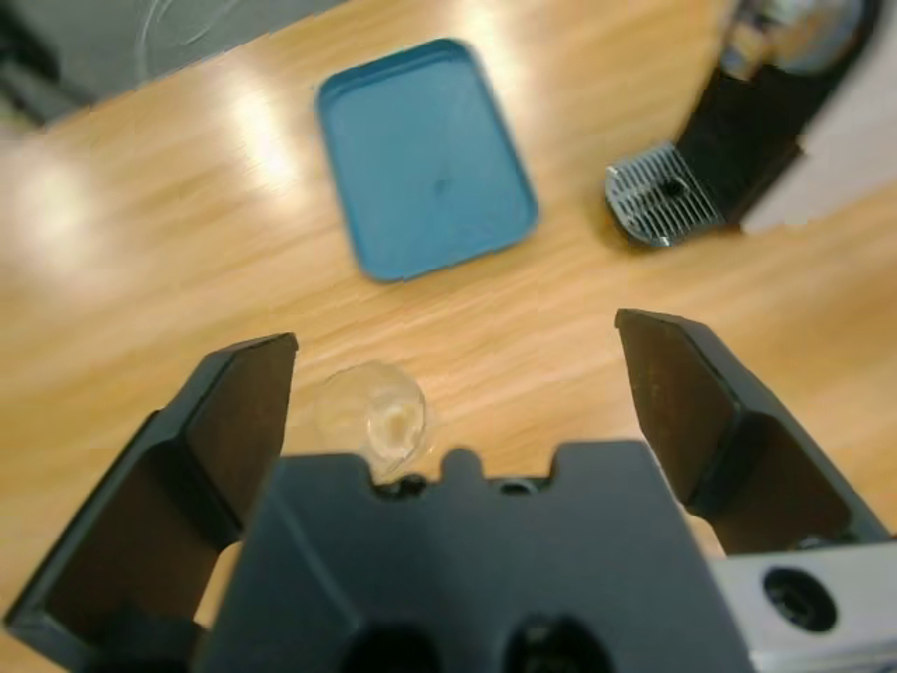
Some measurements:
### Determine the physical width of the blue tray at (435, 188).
Approx. 168 millimeters.

